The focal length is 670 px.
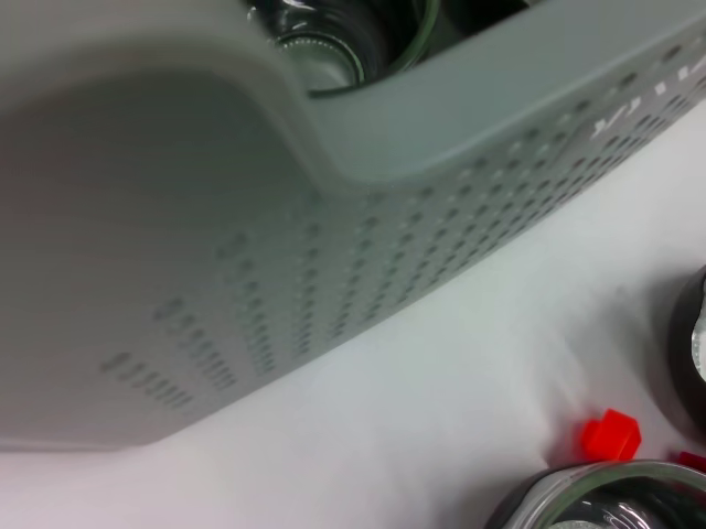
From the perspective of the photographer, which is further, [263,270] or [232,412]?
[232,412]

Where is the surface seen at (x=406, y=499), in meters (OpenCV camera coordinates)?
(0.018, 0.071, 0.207)

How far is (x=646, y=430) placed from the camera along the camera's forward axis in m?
0.22

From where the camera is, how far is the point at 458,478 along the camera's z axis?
211mm

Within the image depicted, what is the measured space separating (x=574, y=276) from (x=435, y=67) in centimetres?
17.9

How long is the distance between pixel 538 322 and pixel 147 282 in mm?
174

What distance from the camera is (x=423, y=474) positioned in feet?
0.69

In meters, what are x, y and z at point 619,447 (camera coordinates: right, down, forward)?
(0.082, 0.054, 0.203)

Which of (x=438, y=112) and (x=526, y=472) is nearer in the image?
(x=438, y=112)

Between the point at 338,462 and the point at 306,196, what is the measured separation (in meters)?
0.15

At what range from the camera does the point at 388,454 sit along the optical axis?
21.1 cm

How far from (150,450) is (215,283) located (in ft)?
0.43

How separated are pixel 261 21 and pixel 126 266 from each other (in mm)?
188

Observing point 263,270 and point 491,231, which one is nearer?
point 263,270

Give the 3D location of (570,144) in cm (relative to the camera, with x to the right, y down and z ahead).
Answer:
(4.6, -2.5, 13.8)

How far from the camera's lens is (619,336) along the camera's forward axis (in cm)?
22.8

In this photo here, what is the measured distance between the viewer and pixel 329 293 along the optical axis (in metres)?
0.13

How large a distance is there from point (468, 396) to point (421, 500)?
0.04 meters

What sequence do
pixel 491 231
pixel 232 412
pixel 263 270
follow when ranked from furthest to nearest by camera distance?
pixel 232 412 > pixel 491 231 > pixel 263 270

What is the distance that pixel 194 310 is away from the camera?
0.10 m

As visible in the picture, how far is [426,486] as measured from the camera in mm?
209

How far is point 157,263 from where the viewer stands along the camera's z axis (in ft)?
0.24

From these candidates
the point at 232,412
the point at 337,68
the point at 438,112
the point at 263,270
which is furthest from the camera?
the point at 337,68
